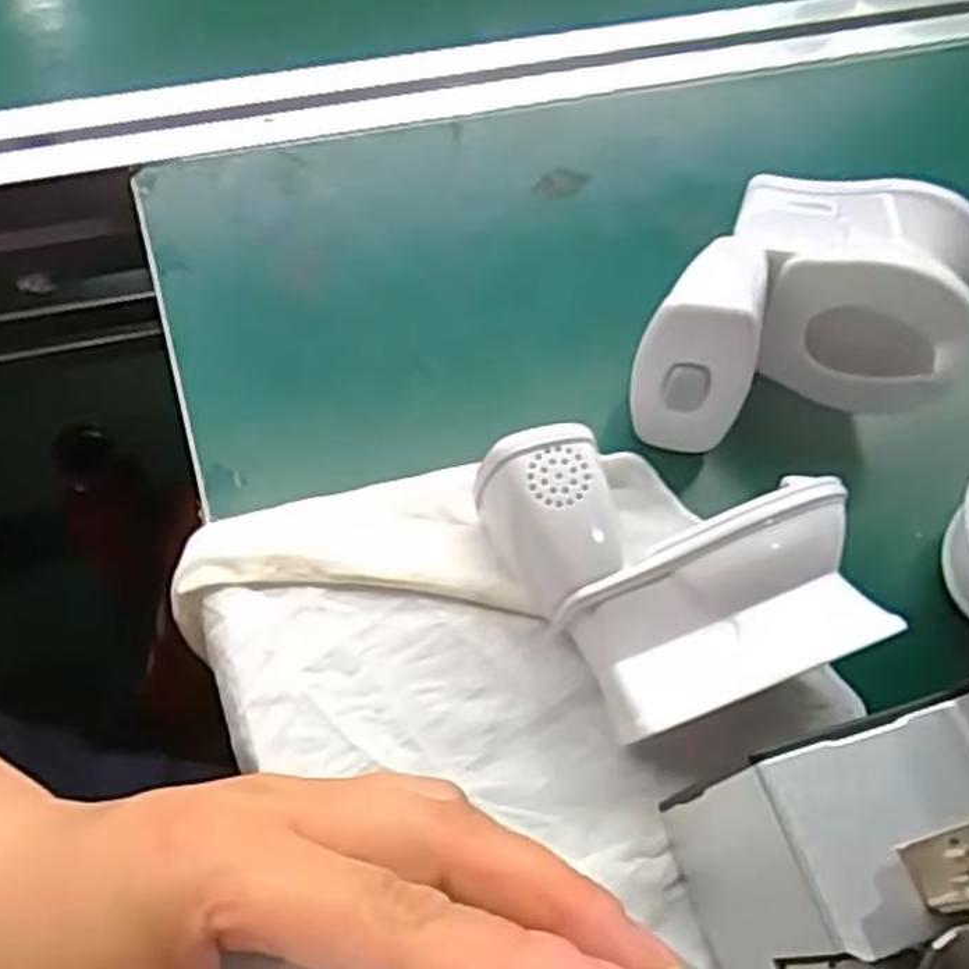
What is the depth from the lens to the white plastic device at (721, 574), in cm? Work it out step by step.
Opposite edges: (537, 612), (841, 482)
Actual size parallel to the image plane ≈ 10.4 cm
Size in pixels = √((841 - 537)² + (612 - 482)²) = 331 px
Focal length ≈ 970 px
Distance from the camera = focal length · actual size / size in pixels = 970 · 10.4 / 331 = 30.5 cm
